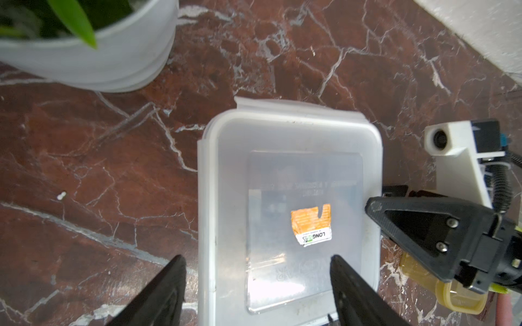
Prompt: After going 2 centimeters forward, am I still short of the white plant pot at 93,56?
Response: yes

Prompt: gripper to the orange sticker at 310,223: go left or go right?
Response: right

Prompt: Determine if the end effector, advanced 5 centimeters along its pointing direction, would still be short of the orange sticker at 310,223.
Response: yes

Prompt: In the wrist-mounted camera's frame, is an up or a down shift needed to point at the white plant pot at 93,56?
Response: up

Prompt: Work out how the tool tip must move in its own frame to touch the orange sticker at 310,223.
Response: right 4.8 centimeters, down 3.8 centimeters, forward 6.7 centimeters

